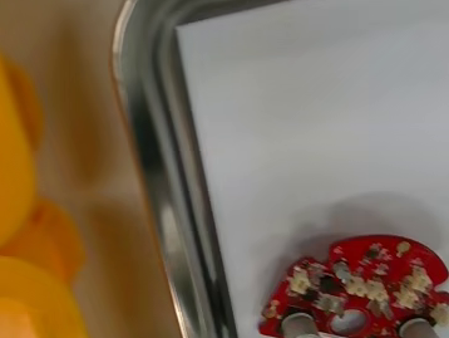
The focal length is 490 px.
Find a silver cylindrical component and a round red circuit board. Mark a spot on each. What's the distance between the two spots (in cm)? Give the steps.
Silver cylindrical component: at (300, 334), depth ≈ 22.9 cm
Round red circuit board: at (360, 293), depth ≈ 23.2 cm
Gap across the image ≈ 3.5 cm
Depth gap = 23.2 - 22.9 = 0.3 cm
Straight-line distance = sqrt(gap across the image^2 + depth gap^2) = sqrt(3.5^2 + 0.3^2) = 3.5 cm
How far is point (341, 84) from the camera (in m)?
0.210
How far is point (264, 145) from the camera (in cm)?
21.5
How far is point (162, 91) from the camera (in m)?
0.186
